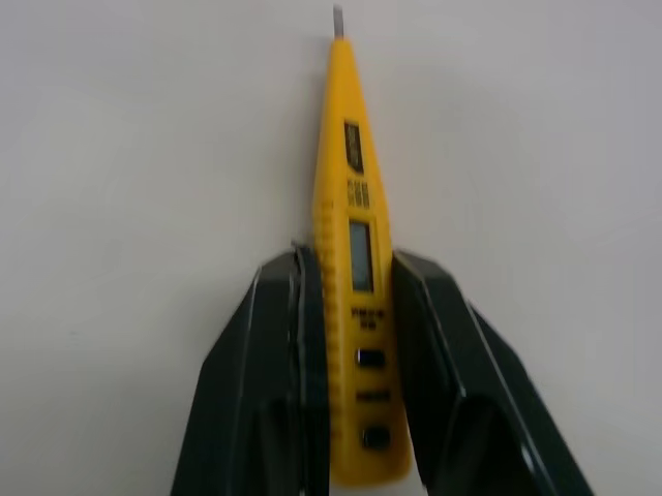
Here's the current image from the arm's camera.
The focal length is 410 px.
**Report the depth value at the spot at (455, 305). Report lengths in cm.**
7

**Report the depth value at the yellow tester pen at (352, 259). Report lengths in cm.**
9

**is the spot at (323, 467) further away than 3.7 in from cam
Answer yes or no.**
no

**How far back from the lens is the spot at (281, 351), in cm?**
6

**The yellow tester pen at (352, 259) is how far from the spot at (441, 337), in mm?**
30

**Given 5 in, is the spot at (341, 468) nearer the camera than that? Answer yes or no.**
yes

